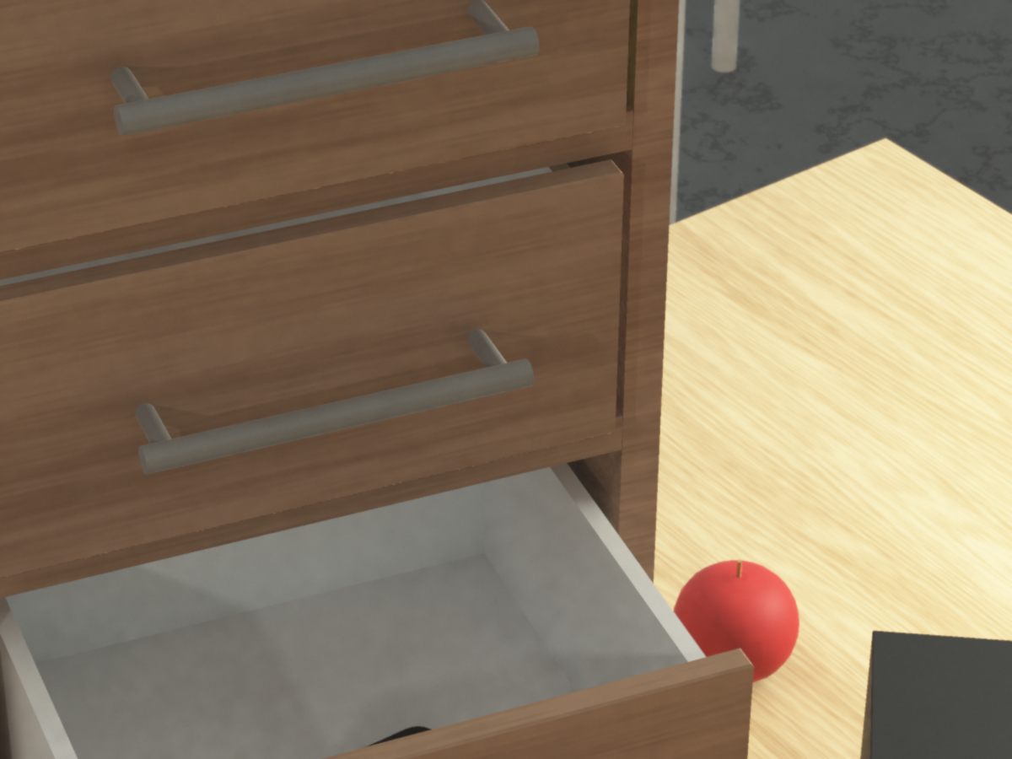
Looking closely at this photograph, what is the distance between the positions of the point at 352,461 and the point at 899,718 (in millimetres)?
365

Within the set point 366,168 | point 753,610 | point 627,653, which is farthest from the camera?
point 753,610

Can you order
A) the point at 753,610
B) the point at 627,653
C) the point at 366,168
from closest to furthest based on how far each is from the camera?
the point at 366,168 < the point at 627,653 < the point at 753,610

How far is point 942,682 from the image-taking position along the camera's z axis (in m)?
1.531

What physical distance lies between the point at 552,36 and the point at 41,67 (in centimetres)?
19.9

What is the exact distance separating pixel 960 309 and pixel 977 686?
1.585 feet

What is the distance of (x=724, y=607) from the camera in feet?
5.372

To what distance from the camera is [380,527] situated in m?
1.458

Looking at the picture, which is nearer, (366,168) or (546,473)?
(366,168)

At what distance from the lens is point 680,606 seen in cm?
165.6

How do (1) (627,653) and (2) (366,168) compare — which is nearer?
(2) (366,168)

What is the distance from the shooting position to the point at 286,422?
3.966 feet

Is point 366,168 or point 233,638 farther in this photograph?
point 233,638

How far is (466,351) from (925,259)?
2.637 feet

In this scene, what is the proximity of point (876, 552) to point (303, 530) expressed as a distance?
17.45 inches

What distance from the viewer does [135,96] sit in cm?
111.8

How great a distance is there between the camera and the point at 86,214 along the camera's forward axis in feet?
3.816

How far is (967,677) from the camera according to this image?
153.4 centimetres

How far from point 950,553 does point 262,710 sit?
0.515 m

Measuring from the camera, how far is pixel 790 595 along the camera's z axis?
1657 mm

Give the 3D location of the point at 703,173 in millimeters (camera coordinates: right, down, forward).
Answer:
(212, -221, 3406)

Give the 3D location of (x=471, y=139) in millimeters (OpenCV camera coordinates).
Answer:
(-13, -92, 1212)

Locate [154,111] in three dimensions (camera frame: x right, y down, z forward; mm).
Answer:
(-123, -94, 1110)
